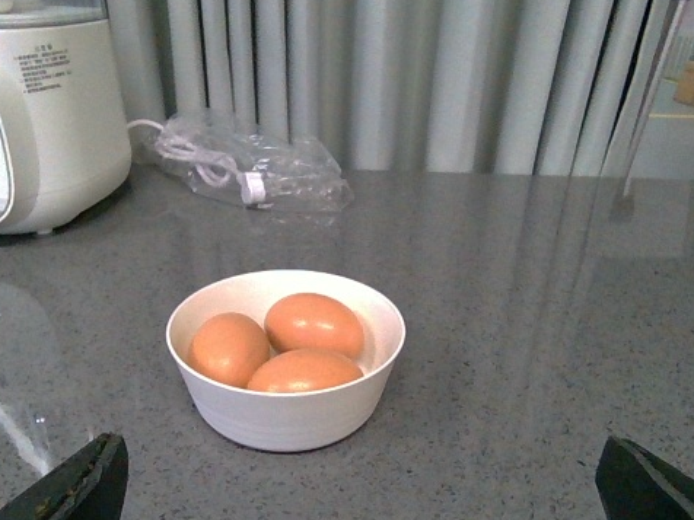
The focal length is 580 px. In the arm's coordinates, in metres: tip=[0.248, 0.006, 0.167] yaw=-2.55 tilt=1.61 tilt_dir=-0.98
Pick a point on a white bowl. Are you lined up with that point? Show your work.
White bowl: pixel (283, 418)
Going straight down, the gripper lands: below the picture
Offset right in the picture ≈ -0.020 m
Offset up in the picture ≈ 0.126 m
Picture right, in the arm's axes = (cos(yaw), sin(yaw)) = (cos(-2.55), sin(-2.55)) = (-0.830, -0.558)
Picture up, in the arm's axes = (-sin(yaw), cos(yaw)) = (0.558, -0.830)
Move = offset right * picture right + offset up * picture up = -0.020 * (-0.830, -0.558) + 0.126 * (0.558, -0.830) = (0.087, -0.093) m
New position = tip + move = (0.248, 0.006) + (0.087, -0.093) = (0.335, -0.087) m
Length of the move = sqrt(0.087^2 + (-0.093)^2) = 0.127 m
Lined up (within 0.02 m)? 0.127 >= 0.02, so no
